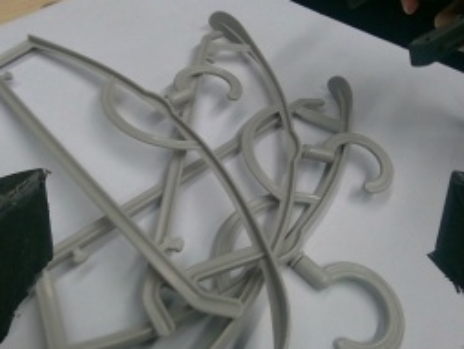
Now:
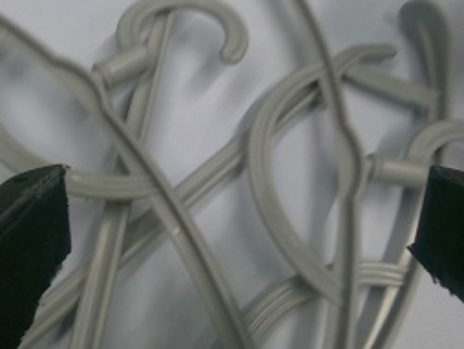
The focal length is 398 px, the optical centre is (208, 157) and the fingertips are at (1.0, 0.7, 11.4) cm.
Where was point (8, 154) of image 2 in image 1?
[125, 131]
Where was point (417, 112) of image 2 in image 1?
[334, 133]
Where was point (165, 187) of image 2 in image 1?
[206, 146]
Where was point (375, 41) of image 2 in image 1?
[312, 97]
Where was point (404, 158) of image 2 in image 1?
[321, 147]
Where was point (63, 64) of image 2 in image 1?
[149, 95]
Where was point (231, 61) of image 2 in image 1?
[233, 99]
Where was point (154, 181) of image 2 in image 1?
[200, 143]
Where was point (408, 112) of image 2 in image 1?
[330, 133]
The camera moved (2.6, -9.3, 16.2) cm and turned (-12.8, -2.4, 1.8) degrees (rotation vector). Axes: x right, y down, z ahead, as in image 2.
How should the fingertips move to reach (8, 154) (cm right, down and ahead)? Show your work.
Same point in image 1: (125, 131)
Lens distortion: small
With the camera's turn undone = (125, 131) rotated by (12.8, 2.4, -1.8) degrees = (137, 42)
Shift in x = 137 - 8 = 129 px
Pixels from centre = 137 - 208 = -71 px
Depth = (focal length * move right - pixels from centre * move ahead) / shift = (398 * 2.6 - (-71) * 16.2) / 129 = (1034.8 - (-1150.2)) / 129 = 2185 / 129 = 16.9 cm
Right of the camera = (x - centre x) * depth / focal length = (8 - 208) * 16.9 / 398 = -8.5 cm
Down from the camera = (y - centre y) * depth / focal length = (154 - 157) * 16.9 / 398 = -0.1 cm
From the fingertips = (right, down, depth) - fingertips = (-8.5, -0.1, 16.9) - (1.0, 0.7, 11.4) = (-9.5, -0.8, 5.5) cm
If I closed now, would that point be between the fingertips? no
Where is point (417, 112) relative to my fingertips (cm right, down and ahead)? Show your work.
Same point in image 1: (334, 133)
Lens distortion: small
With the camera's turn undone = (334, 133) rotated by (12.8, 2.4, -1.8) degrees = (356, 35)
Shift in y = 35 - 112 = -77 px
Pixels from centre = 35 - 157 = -122 px
Depth = (focal length * move down - pixels from centre * move ahead) / shift = (398 * (-9.3) - (-122) * 16.2) / (-77) = (-3701.4 - (-1976.4)) / (-77) = -1725 / (-77) = 22.4 cm
Right of the camera = (x - centre x) * depth / focal length = (417 - 208) * 22.4 / 398 = 11.8 cm
Down from the camera = (y - centre y) * depth / focal length = (112 - 157) * 22.4 / 398 = -2.5 cm
From the fingertips = (right, down, depth) - fingertips = (11.8, -2.5, 22.4) - (1.0, 0.7, 11.4) = (10.8, -3.2, 11.0) cm
If I closed now, would that point be between the fingertips? no
